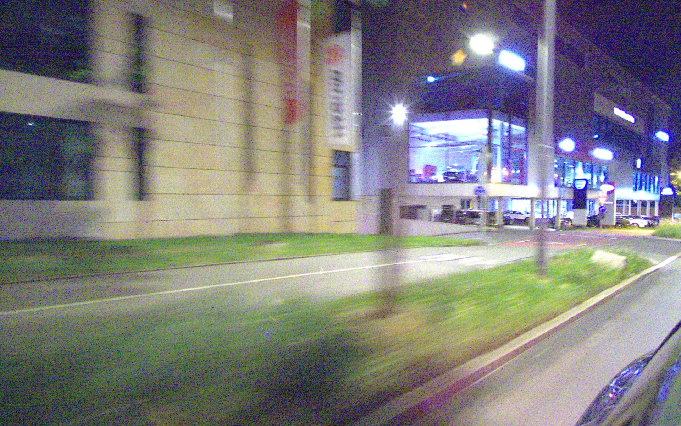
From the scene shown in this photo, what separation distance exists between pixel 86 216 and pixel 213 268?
5.84 m

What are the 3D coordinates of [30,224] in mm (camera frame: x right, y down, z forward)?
(-8309, 404, 9587)

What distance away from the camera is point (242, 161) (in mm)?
13431

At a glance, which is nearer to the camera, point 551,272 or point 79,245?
point 551,272

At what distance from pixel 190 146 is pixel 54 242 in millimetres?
5000

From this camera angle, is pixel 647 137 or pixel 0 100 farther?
pixel 647 137

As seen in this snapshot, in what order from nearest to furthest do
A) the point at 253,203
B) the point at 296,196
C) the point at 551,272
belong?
the point at 551,272
the point at 253,203
the point at 296,196

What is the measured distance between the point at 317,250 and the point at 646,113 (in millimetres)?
65748

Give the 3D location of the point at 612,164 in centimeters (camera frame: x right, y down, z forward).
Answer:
(3462, -540, 4407)

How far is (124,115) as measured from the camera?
10.9 m

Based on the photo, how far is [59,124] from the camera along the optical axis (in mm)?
10207

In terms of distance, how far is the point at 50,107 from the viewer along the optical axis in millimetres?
9777

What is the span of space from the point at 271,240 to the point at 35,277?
4981 millimetres

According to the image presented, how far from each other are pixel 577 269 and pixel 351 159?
80.4 ft

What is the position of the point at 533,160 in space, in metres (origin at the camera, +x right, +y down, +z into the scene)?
(17.18, -4.01, 30.67)

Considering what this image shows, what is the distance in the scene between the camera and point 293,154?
1482cm

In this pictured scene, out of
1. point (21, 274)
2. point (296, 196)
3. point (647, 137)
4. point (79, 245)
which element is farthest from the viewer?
point (647, 137)

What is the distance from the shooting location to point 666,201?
53156 mm

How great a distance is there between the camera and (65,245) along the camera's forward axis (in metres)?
7.59

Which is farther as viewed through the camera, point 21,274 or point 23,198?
point 23,198

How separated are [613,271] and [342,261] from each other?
5.92 meters

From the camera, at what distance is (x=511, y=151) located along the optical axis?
2833 centimetres

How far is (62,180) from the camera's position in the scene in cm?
1015
